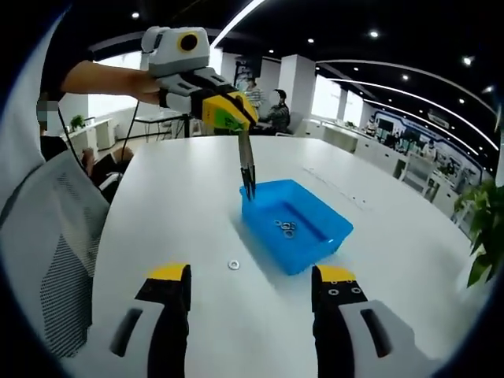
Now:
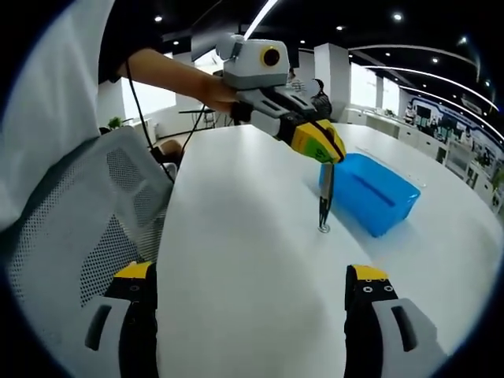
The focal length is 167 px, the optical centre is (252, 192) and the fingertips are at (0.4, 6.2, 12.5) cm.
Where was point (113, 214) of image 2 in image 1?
[60, 235]
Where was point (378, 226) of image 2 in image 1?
[296, 263]
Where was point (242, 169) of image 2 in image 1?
[180, 186]
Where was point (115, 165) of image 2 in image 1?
[59, 189]
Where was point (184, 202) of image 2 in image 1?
[115, 227]
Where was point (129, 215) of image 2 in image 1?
[73, 236]
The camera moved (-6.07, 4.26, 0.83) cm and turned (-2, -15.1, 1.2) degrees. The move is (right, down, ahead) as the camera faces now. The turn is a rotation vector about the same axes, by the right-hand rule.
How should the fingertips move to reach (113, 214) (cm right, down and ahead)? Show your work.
Same point in image 1: (60, 235)
Lens distortion: too large to triangulate
Depth ≈ 16.7 cm
Right of the camera ≈ -19.1 cm
Down from the camera ≈ 3.0 cm
From the fingertips = (right, down, depth) - fingertips = (-19.1, 3.0, 16.7) - (0.4, 6.2, 12.5) = (-19.5, -3.2, 4.2) cm
Between the fingers? no
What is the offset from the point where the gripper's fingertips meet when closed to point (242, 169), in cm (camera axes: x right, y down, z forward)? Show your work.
Same point in image 1: (180, 186)
Lens distortion: too large to triangulate
Depth ≈ 35.5 cm
Right of the camera = (x - centre x) × depth / focal length = (242 - 252) × 35.5 / 167 = -2.1 cm
Down from the camera = (y - centre y) × depth / focal length = (169 - 192) × 35.5 / 167 = -4.9 cm
From the fingertips = (right, down, depth) - fingertips = (-2.1, -4.9, 35.5) - (0.4, 6.2, 12.5) = (-2.5, -11.1, 23.0) cm
Between the fingers? no
